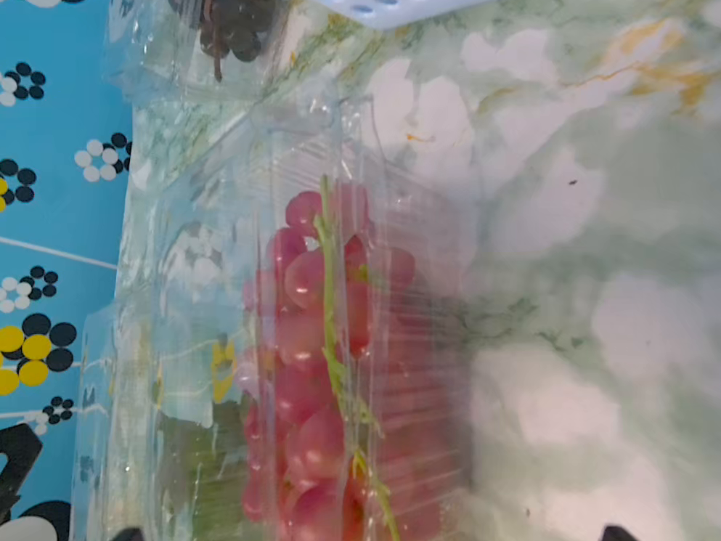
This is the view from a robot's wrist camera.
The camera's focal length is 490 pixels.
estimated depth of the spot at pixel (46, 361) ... 58.6 centimetres
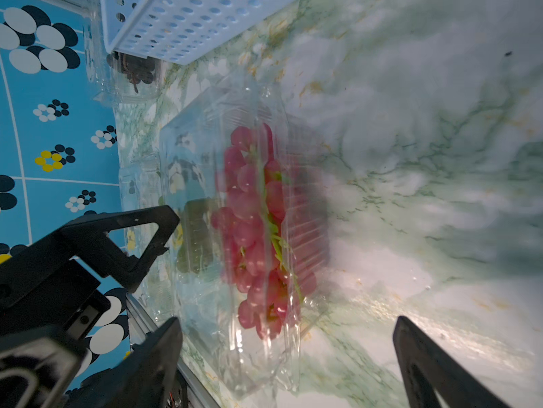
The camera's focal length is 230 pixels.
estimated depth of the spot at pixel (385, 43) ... 12.6 centimetres
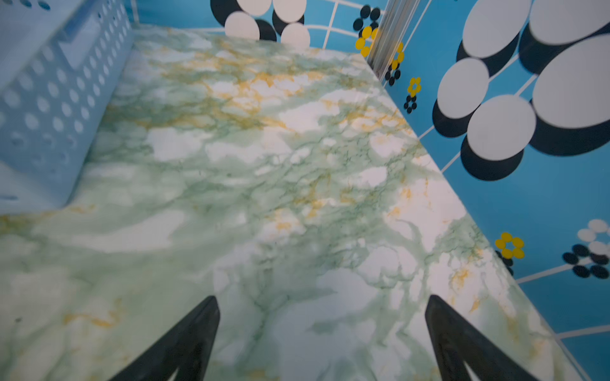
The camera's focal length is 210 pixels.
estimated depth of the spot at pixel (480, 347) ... 6.3 centimetres
